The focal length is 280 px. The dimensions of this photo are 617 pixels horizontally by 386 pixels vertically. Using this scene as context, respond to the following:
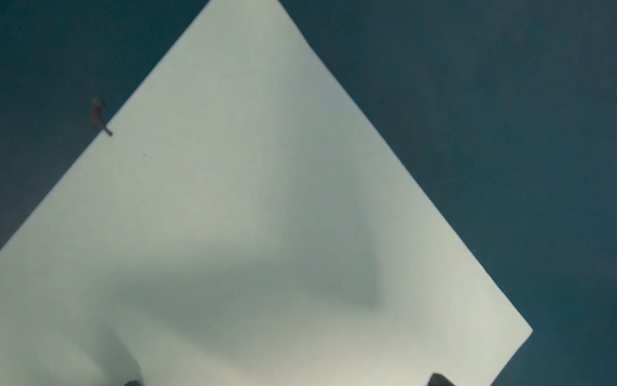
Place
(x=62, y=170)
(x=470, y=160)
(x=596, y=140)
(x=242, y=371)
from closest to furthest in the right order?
(x=62, y=170), (x=242, y=371), (x=470, y=160), (x=596, y=140)

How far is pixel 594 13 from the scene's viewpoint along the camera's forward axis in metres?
0.142

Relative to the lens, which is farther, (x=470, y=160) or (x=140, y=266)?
(x=470, y=160)

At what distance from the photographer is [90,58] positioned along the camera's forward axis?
0.247 ft

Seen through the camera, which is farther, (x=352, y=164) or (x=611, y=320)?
(x=611, y=320)

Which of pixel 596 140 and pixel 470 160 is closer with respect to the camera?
pixel 470 160

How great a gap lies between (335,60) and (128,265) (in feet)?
0.306

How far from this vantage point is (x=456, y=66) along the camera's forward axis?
0.391 feet

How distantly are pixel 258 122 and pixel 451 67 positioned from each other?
3.14 inches

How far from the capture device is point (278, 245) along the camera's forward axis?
9.8 centimetres

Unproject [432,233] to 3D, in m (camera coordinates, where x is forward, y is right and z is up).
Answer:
(0.121, 0.051, -0.017)

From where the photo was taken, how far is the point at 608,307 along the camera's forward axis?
169 millimetres

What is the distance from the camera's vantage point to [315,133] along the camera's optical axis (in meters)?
0.100

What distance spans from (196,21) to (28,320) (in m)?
0.097

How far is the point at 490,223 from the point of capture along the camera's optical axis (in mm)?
132

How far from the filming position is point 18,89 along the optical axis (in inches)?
2.75

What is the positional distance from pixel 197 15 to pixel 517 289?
0.570ft

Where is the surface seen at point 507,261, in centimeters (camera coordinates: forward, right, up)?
(13.8, 9.3, -3.1)

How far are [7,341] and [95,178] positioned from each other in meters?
0.052

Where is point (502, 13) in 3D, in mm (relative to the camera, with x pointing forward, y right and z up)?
(125, 76, 66)

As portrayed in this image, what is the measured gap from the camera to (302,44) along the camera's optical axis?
97 mm

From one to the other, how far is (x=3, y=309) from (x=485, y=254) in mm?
181

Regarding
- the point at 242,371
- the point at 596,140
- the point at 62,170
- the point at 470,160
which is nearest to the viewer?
the point at 62,170
